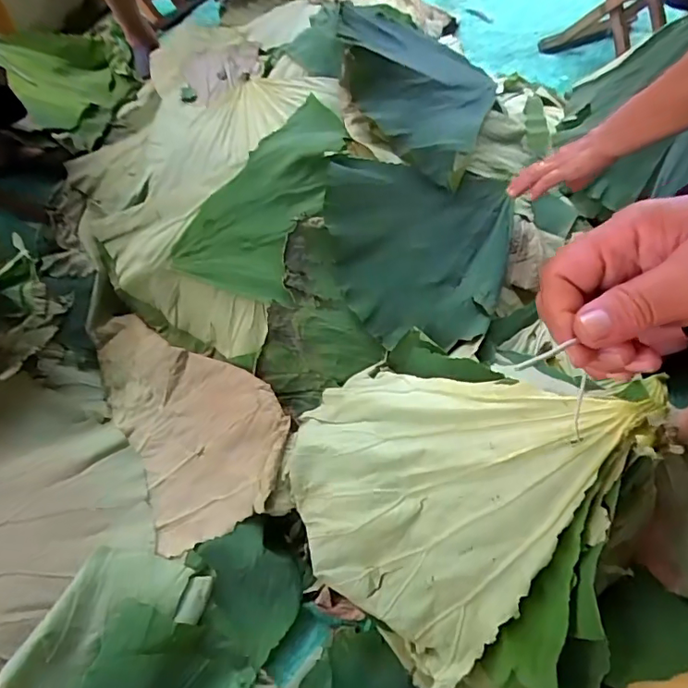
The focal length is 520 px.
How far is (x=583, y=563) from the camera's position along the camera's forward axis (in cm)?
50.2

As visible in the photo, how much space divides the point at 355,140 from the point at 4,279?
0.533 meters

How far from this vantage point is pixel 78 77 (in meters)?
1.378

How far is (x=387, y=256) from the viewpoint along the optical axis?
734 millimetres

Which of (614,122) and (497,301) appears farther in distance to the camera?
(497,301)

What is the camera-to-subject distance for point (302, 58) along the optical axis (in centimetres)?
89.1

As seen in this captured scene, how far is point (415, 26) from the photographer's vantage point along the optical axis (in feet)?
3.147

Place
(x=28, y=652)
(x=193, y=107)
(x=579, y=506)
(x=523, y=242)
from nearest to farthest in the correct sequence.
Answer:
(x=579, y=506)
(x=28, y=652)
(x=523, y=242)
(x=193, y=107)

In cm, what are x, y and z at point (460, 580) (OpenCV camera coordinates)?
(11.6, 23.4, 51.9)

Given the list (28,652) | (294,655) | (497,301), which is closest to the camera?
(28,652)

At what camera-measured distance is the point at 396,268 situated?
72.1 centimetres

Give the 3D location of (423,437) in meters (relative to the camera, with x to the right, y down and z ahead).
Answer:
(0.082, 0.097, 0.544)

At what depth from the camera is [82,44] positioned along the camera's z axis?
133.1cm

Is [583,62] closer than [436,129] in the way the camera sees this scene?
No

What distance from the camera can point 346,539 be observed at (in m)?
0.554

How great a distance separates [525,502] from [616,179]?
635mm

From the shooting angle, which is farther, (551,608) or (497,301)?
(497,301)

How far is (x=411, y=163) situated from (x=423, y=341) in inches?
10.78

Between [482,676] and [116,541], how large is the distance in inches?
16.74

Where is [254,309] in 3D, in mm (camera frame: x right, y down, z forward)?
(-123, -48, 723)

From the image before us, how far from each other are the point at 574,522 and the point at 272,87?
0.765 meters

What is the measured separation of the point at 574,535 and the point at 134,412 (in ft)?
1.911

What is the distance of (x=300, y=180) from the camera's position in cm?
74.3
